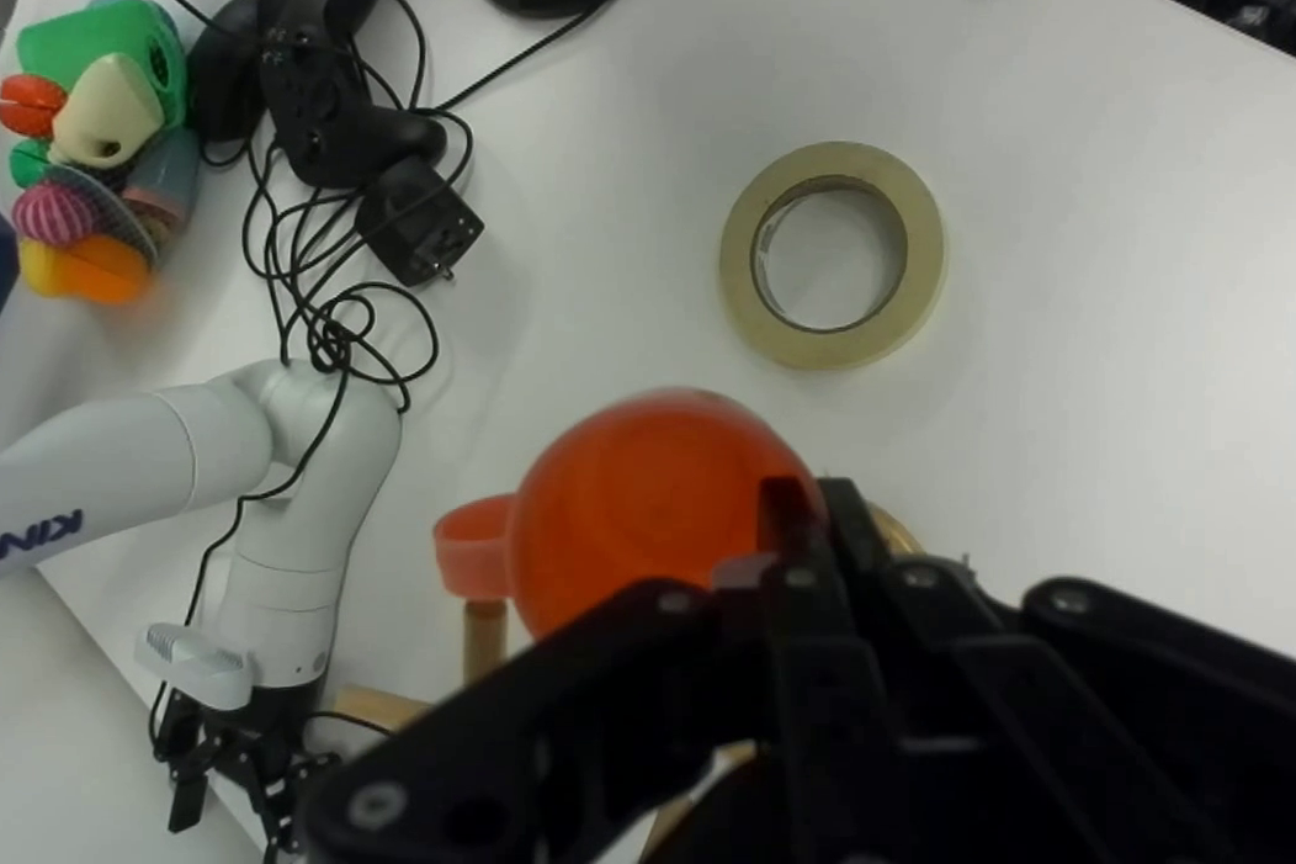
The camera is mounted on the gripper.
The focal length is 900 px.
1. Looking at the black plug and the tape roll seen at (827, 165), which would measure shorter in length if you took a ruler to it?
(A) the black plug
(B) the tape roll
A
2. What horizontal direction, left or right, takes the black plug to the orange cup in this picture?
(A) left
(B) right
B
3. Imagine someone sliding the tape roll over to the orange cup. Right or left, in the image?
(A) right
(B) left
B
4. Suppose the black plug doesn't move. Would the orange cup have to travel farther from the camera or closer to the camera to reach it?
(A) farther
(B) closer
A
5. When the tape roll is the comparison point, does the orange cup sit closer to the camera or farther from it?
(A) farther
(B) closer
B
6. In the wrist camera image, which vertical direction is the black plug from the orange cup? Choose down or up.
(A) up
(B) down
A
7. In the photo, compared with the tape roll, is the orange cup down or up?
(A) up
(B) down
B
